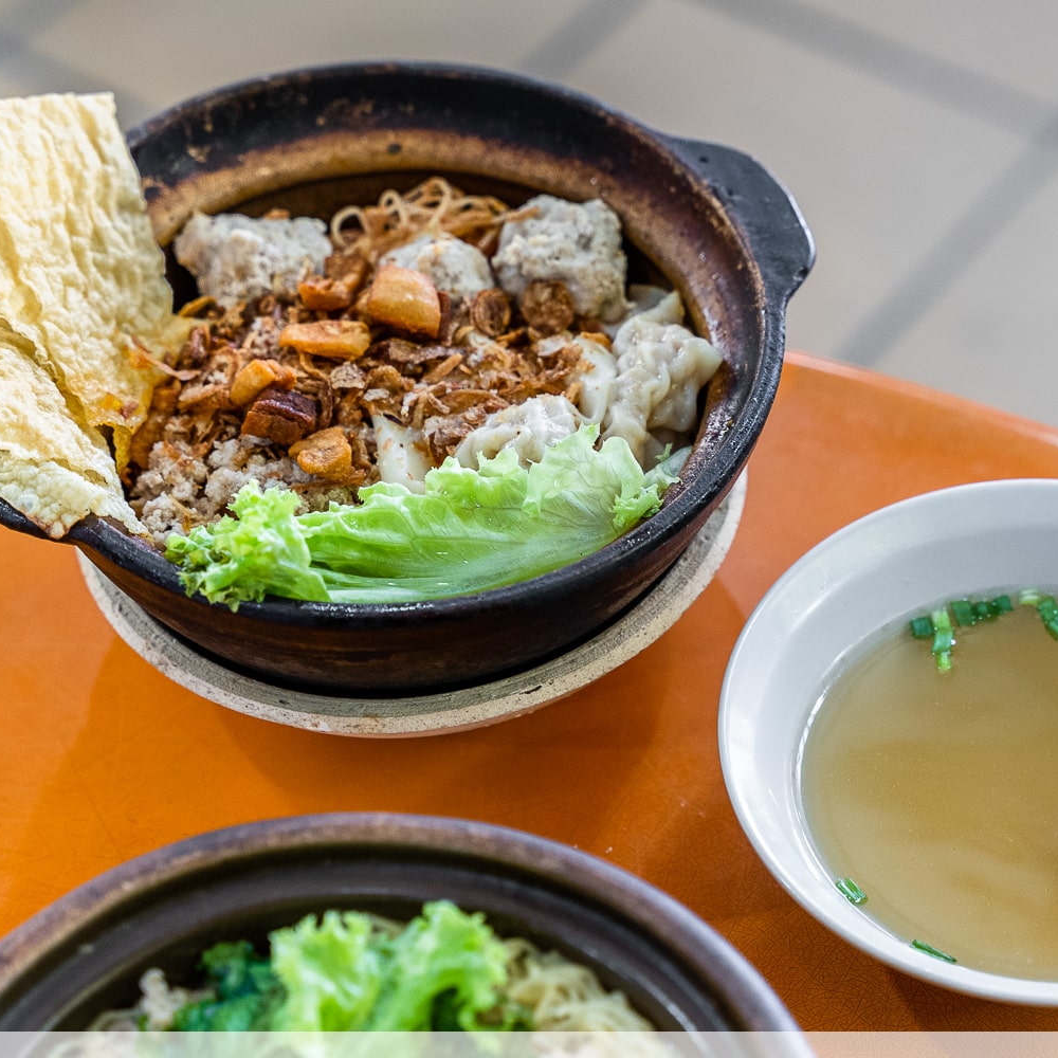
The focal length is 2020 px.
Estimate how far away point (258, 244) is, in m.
0.454
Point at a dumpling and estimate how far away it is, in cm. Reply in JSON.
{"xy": [657, 383], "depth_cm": 42.8}
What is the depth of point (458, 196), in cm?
48.1
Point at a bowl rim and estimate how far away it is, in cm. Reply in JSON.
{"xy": [1004, 982], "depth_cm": 34.4}
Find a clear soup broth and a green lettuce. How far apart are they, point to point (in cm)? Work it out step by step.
Clear soup broth: pixel (1052, 794), depth ≈ 39.1 cm
Green lettuce: pixel (429, 530), depth ≈ 39.5 cm
Difference in the image plane ≈ 13.2 cm
Depth difference = 39.5 − 39.1 = 0.4 cm
Distance = √(difference in the image plane² + depth difference²) = √(13.2² + 0.4²) = 13.2 cm
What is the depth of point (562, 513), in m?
0.398
